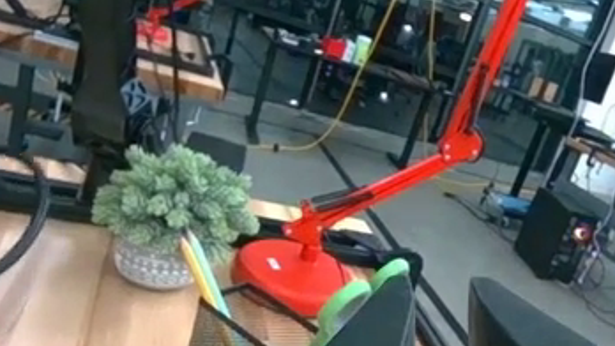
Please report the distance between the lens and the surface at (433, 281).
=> 288 cm
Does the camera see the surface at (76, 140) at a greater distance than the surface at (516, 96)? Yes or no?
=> no
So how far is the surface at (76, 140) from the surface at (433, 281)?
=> 245 cm
